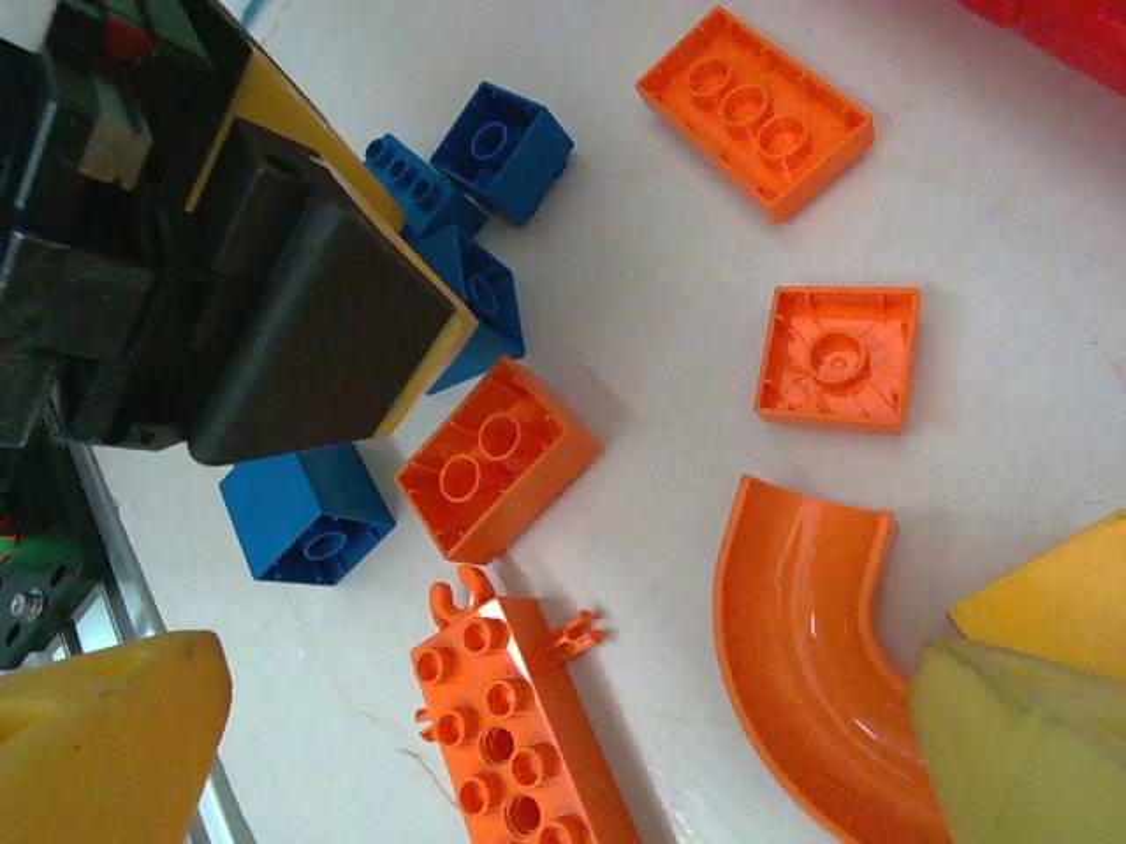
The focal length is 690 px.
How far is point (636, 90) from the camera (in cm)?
22.0
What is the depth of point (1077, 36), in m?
0.131
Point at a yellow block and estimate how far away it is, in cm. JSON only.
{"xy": [1058, 611], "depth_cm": 11.0}
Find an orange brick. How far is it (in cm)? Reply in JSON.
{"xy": [752, 109], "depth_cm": 19.0}
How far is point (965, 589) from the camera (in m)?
0.143
